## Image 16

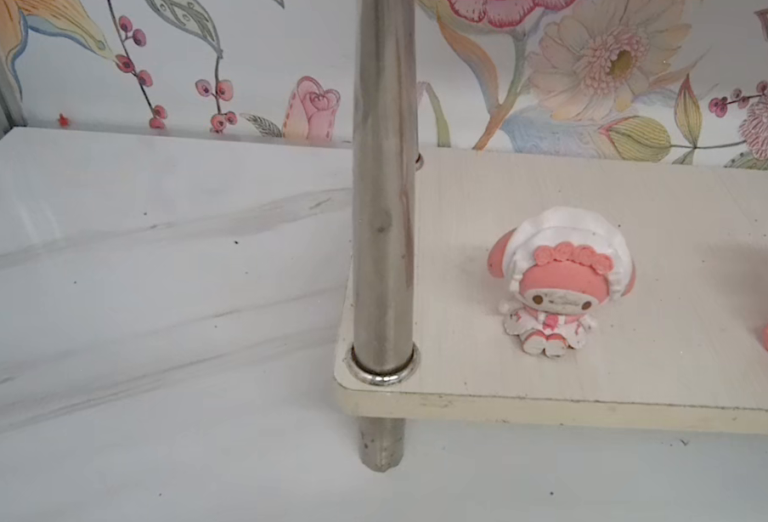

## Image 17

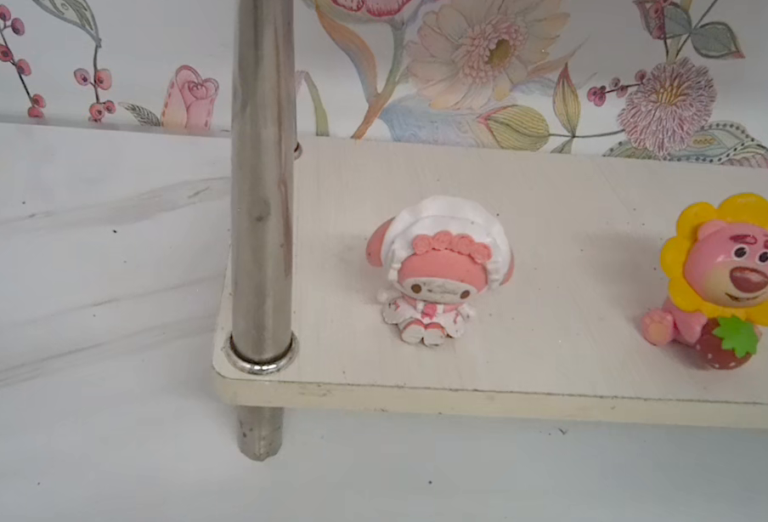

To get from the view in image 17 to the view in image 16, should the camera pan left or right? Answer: Left.
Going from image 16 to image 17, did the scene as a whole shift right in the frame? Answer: No.
